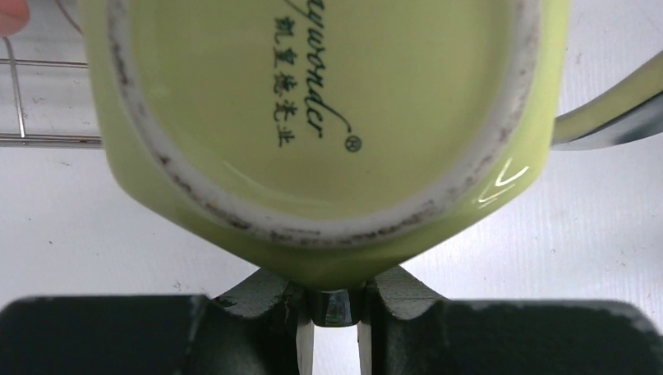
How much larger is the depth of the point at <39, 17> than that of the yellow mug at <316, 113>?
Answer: Close to 14.3 cm.
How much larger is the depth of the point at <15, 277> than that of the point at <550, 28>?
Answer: Close to 17.4 cm.
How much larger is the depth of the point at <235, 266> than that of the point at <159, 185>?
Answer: Close to 17.2 cm.
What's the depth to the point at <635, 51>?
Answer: The camera is 23.6 cm from the point at <635, 51>.
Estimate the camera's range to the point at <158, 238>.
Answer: That's 24.2 cm.
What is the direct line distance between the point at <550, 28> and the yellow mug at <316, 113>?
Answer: Straight line: 4.9 cm.
